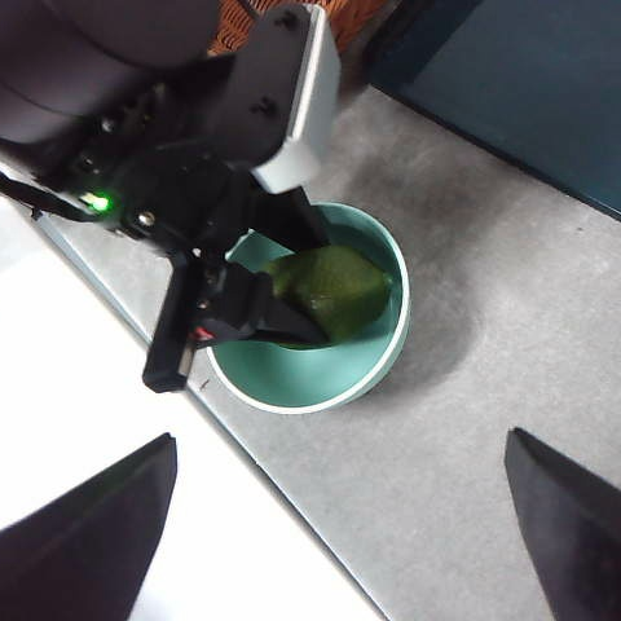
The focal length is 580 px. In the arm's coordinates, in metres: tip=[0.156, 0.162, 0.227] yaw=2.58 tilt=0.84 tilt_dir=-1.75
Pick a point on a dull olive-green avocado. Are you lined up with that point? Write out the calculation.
Dull olive-green avocado: pixel (329, 283)
Where the gripper would land, going straight down: (491, 512)
Error right in the image: about -0.060 m
Error up in the image: about 0.105 m
Image right, in the arm's axes = (cos(yaw), sin(yaw)) = (cos(2.58), sin(2.58)) = (-0.846, 0.533)
Image up, in the arm's axes = (-sin(yaw), cos(yaw)) = (-0.533, -0.846)
Move = error right * image right + error up * image up = -0.060 * (-0.846, 0.533) + 0.105 * (-0.533, -0.846) = (-0.005, -0.121) m
Goal = tip + move = (0.156, 0.162) + (-0.005, -0.121) = (0.151, 0.041) m
Distance to move = sqrt((-0.005)^2 + (-0.121)^2) = 0.121 m
Lined up (within 0.02 m)? 0.121 >= 0.02, so no
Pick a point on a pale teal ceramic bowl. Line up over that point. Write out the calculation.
Pale teal ceramic bowl: pixel (281, 381)
Where the gripper would land, going straight down: (491, 512)
Error right in the image: about -0.110 m
Error up in the image: about 0.072 m
Image right, in the arm's axes = (cos(yaw), sin(yaw)) = (cos(2.58), sin(2.58)) = (-0.846, 0.533)
Image up, in the arm's axes = (-sin(yaw), cos(yaw)) = (-0.533, -0.846)
Move = error right * image right + error up * image up = -0.110 * (-0.846, 0.533) + 0.072 * (-0.533, -0.846) = (0.055, -0.120) m
Goal = tip + move = (0.156, 0.162) + (0.055, -0.120) = (0.211, 0.042) m
Distance to move = sqrt(0.055^2 + (-0.120)^2) = 0.132 m
Lined up already (within 0.02 m)? 0.132 >= 0.02, so no
